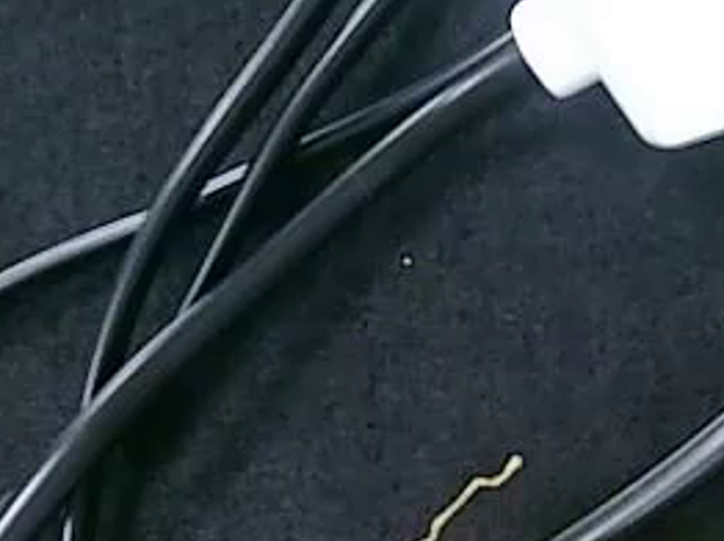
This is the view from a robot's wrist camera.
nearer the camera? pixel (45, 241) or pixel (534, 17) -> pixel (534, 17)
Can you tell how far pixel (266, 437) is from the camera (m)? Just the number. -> 0.154
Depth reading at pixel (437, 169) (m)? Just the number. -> 0.157
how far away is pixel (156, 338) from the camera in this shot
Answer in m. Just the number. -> 0.157
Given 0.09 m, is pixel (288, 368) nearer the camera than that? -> no
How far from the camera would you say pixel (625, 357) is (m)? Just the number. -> 0.145
